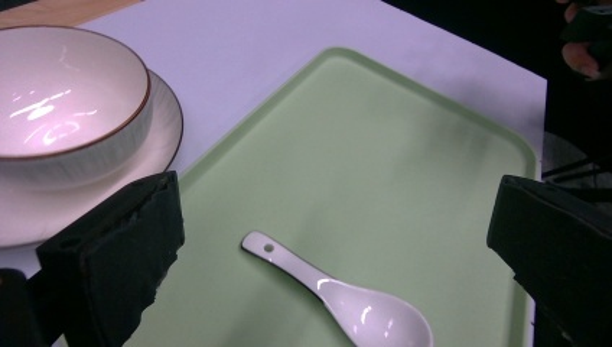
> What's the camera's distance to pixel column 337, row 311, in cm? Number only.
19.8
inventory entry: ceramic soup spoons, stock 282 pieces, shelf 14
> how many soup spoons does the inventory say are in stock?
282 pieces
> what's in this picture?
a white spoon lies on a light green tray, with a dark-rimmed bowl on a plate beside it and dark gripper fingers at the edges.
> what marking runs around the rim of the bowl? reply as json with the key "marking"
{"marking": "thin brown line"}
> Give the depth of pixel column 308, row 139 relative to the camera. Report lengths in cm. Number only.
29.6
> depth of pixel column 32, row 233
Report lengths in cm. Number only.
17.9
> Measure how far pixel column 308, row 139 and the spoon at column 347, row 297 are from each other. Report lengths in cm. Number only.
14.7
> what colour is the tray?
light green
